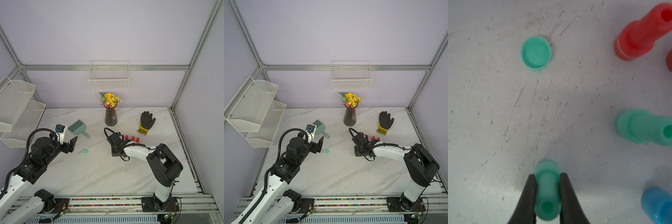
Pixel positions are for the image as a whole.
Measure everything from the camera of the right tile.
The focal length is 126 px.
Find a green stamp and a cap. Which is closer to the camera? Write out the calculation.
Green stamp: pixel (546, 201), depth ≈ 7.3 cm
Cap: pixel (536, 53), depth ≈ 11.2 cm
Comparison: 7.3 < 11.2
Answer: green stamp
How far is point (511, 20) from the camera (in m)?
0.115
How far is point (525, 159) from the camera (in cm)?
11.5
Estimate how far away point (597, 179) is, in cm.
11.5
